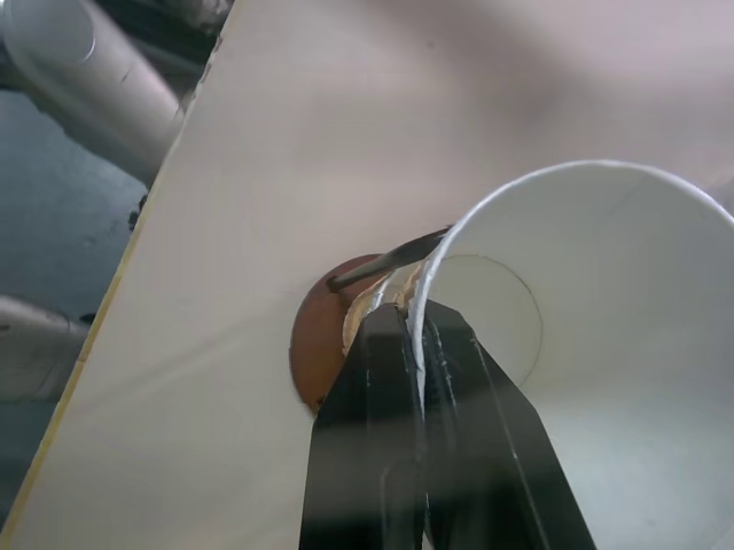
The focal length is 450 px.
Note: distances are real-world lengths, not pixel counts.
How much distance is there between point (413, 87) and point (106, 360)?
9.27 inches

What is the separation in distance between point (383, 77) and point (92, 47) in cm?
21.9

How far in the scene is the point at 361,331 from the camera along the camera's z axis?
7.5 centimetres

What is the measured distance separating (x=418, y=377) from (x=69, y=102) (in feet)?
1.30

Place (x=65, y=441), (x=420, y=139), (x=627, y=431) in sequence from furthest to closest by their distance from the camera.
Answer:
1. (x=420, y=139)
2. (x=65, y=441)
3. (x=627, y=431)

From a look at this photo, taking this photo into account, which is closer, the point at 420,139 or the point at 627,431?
the point at 627,431

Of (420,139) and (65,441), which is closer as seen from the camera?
(65,441)

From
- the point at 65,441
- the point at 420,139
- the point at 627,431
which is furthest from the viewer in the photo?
the point at 420,139

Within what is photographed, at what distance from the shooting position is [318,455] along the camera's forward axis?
0.199 feet

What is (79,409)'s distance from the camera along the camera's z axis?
21.6cm

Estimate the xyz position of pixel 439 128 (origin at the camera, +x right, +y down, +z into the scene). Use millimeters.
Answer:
(50, -93, 287)

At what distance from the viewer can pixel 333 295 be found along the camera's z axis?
25.2cm

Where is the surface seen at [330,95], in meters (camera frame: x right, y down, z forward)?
(-0.018, -0.107, 0.270)

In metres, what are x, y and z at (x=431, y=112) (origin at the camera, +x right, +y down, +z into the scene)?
(0.045, -0.103, 0.287)

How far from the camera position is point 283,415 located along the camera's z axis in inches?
9.52

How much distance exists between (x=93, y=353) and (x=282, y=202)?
12.3 centimetres

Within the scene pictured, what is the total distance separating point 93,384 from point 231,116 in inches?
6.20

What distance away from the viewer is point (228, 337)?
9.38 inches

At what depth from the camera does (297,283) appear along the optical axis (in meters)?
0.25

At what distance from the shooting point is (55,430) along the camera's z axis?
8.40 inches

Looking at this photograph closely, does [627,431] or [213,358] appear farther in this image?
[213,358]

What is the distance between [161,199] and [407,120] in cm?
15.3

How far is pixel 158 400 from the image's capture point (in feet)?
0.74
